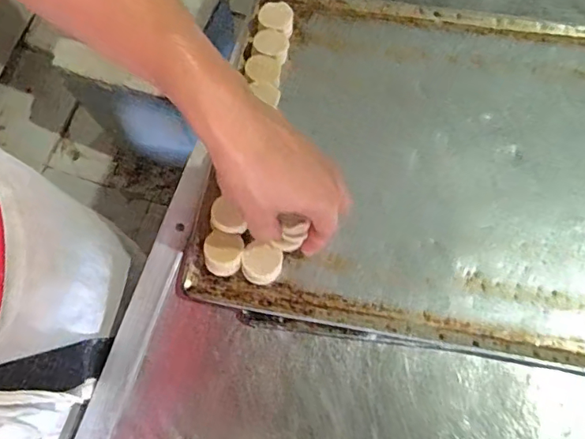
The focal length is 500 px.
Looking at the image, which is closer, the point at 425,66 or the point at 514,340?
the point at 514,340

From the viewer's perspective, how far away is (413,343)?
0.427 meters

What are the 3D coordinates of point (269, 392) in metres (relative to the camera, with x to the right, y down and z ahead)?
(-0.020, 0.147, 0.431)

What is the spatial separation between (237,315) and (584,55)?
422 mm

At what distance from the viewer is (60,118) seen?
1.439 m

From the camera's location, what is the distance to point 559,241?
1.474ft

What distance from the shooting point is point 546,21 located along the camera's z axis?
1.673 feet

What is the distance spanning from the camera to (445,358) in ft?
1.409

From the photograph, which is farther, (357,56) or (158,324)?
(357,56)

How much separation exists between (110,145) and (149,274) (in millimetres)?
1075

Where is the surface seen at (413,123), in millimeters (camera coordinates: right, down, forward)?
(119, -94, 496)

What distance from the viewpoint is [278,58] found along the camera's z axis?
49.2 cm

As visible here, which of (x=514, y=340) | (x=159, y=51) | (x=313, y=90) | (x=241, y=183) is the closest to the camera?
(x=159, y=51)

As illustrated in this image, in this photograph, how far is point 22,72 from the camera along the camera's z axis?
1417 mm

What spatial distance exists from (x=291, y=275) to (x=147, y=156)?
1070 mm

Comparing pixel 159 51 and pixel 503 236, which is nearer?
pixel 159 51

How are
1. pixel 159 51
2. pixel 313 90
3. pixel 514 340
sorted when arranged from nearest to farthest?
pixel 159 51, pixel 514 340, pixel 313 90

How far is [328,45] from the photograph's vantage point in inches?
20.52

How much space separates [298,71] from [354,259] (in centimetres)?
20.3

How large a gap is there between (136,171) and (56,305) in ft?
3.549

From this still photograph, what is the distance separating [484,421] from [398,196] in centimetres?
20.5

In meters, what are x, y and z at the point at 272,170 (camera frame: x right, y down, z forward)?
(-0.013, -0.032, 0.336)

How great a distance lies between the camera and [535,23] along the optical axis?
1.664ft
